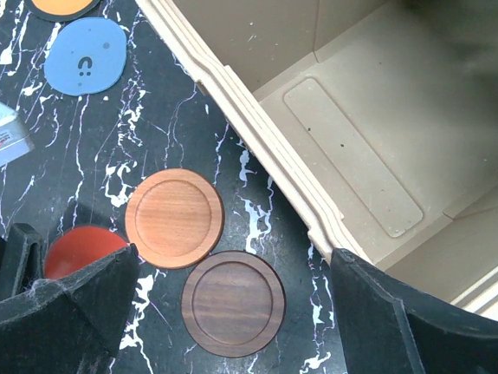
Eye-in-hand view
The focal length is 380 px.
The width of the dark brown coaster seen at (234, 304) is 3.5 in.
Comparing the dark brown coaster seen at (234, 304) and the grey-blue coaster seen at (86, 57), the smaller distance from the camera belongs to the dark brown coaster.
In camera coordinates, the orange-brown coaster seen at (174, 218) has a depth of 13.2 in.
